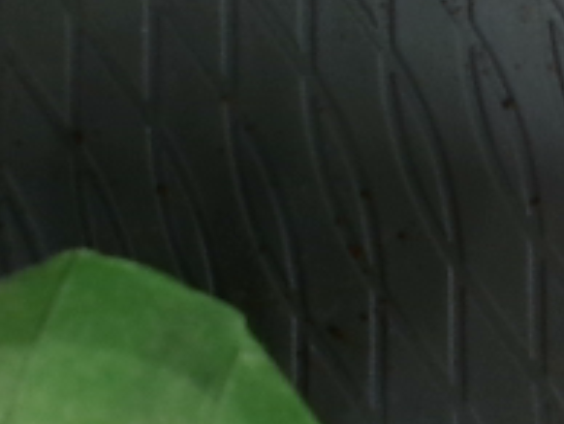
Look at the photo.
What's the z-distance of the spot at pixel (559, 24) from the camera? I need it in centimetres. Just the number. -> 10.7
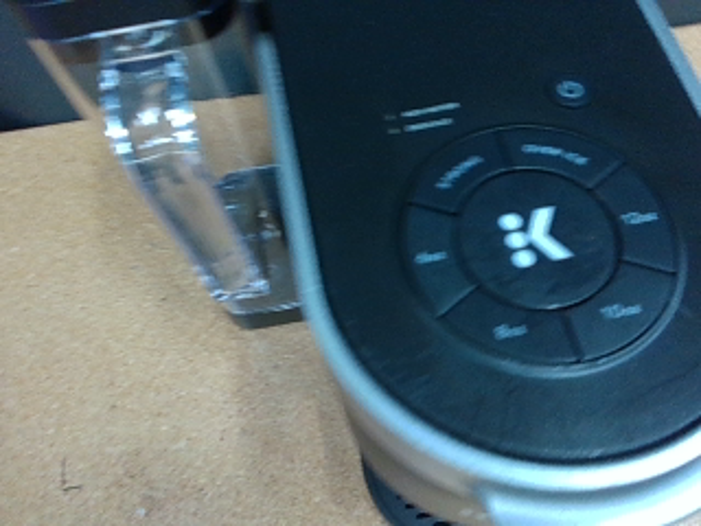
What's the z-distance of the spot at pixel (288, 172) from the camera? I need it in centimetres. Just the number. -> 18.0
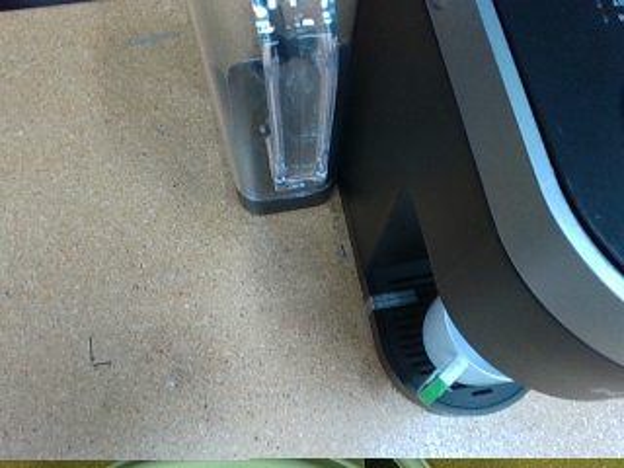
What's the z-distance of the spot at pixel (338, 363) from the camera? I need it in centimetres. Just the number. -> 43.3
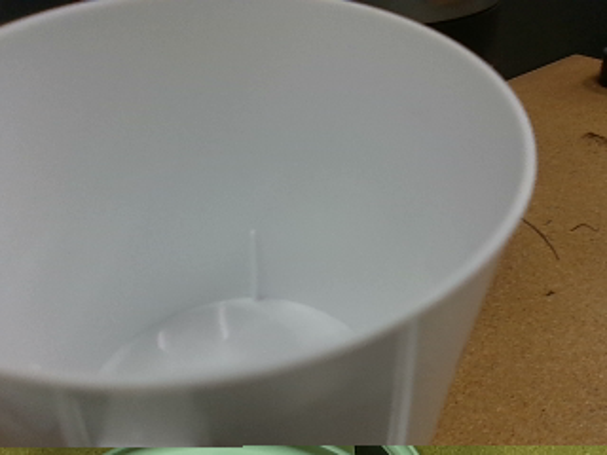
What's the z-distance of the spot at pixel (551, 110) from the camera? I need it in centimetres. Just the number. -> 84.7
